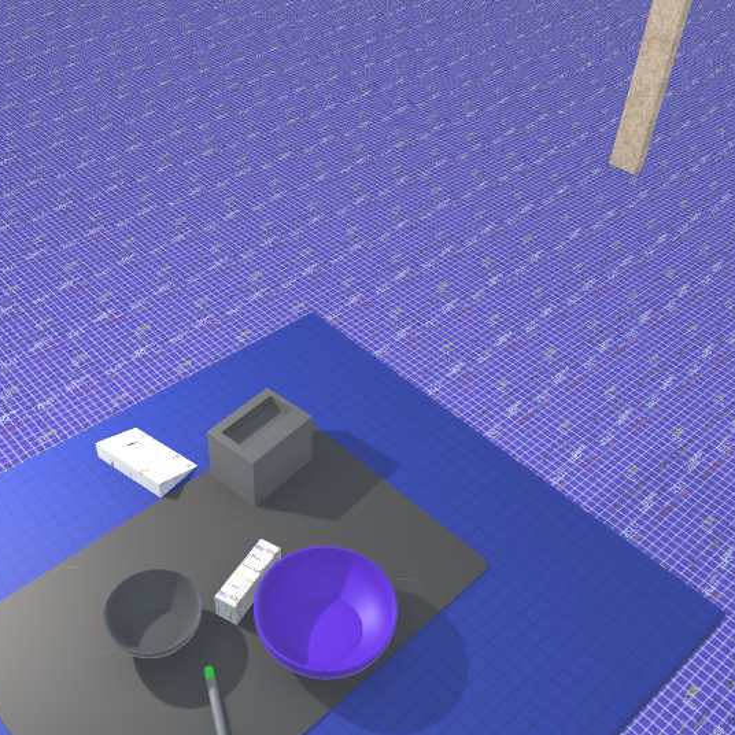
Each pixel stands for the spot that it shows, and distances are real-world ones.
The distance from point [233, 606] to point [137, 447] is 11 inches.
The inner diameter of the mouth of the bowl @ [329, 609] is 5 inches.
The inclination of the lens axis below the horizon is 42°.
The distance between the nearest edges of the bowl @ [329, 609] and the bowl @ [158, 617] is 2 inches.
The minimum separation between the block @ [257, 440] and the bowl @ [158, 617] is 6 inches.
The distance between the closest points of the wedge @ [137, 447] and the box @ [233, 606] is 6 inches.
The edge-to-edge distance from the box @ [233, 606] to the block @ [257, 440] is 3 inches.
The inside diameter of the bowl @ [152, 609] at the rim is 4 inches.
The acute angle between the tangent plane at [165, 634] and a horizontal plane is 0°.
